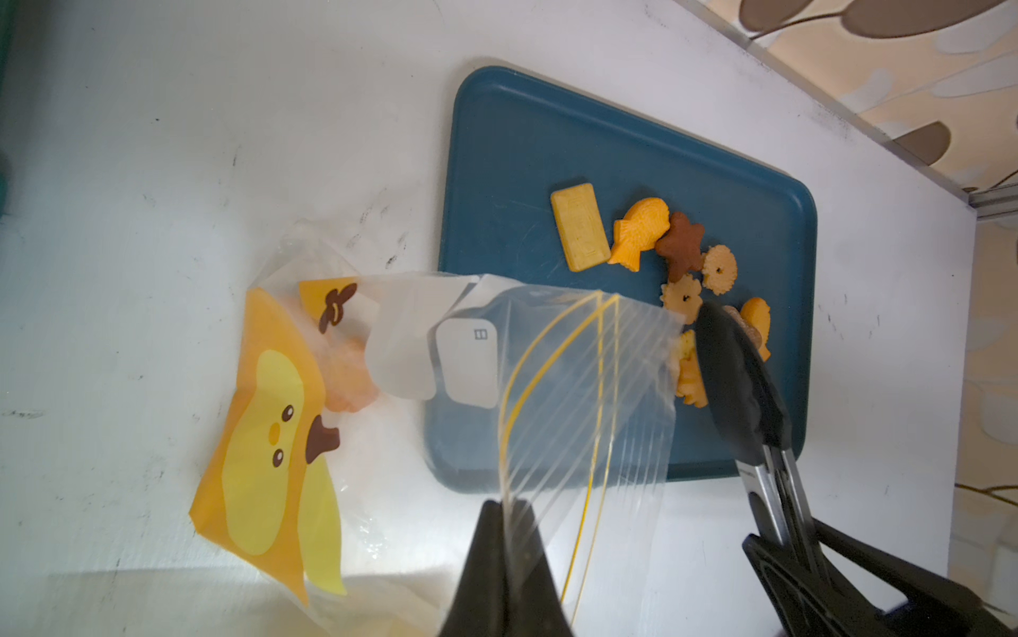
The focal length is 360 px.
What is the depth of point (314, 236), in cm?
20.9
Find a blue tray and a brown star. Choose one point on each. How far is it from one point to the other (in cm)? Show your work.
Blue tray: pixel (538, 140), depth ≈ 25.9 cm
Brown star: pixel (676, 246), depth ≈ 28.0 cm
Difference in the image plane ≈ 13.0 cm
Depth difference = 28.0 - 25.9 = 2.1 cm
Straight-line distance = √(difference in the image plane² + depth difference²) = √(13.0² + 2.1²) = 13.2 cm
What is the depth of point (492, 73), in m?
0.242
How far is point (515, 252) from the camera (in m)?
0.251
